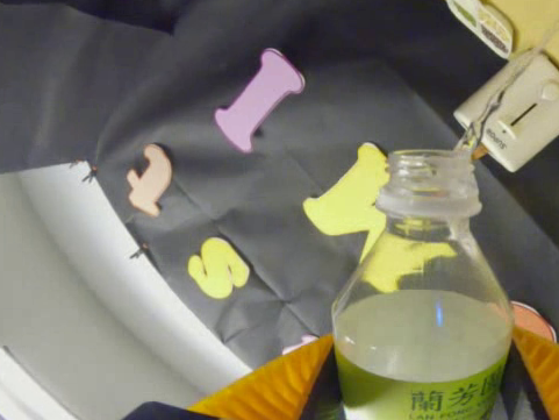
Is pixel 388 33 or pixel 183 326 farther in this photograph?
pixel 183 326

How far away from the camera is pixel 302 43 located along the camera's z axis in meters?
0.839

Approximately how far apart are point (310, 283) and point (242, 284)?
23.7 cm

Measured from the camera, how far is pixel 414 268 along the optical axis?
98 millimetres

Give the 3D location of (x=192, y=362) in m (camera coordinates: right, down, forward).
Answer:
(-0.460, 0.768, 1.537)

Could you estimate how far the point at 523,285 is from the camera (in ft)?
2.252

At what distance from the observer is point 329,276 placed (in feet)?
3.223

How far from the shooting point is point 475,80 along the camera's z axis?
645 millimetres

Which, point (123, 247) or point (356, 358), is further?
point (123, 247)

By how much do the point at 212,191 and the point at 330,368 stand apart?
102.5 centimetres

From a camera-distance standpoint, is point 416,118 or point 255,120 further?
point 255,120

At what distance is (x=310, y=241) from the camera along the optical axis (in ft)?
3.224

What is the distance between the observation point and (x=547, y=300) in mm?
667

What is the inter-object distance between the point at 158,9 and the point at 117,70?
0.846 ft

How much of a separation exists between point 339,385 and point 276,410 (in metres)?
0.037

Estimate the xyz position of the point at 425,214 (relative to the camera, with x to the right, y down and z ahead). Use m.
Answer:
(0.040, 0.002, 0.097)

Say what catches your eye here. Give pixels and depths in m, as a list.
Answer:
- cream box-shaped gadget (523, 111): 0.372 m
- bottle (422, 355): 0.089 m

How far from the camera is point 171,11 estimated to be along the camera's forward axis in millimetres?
965
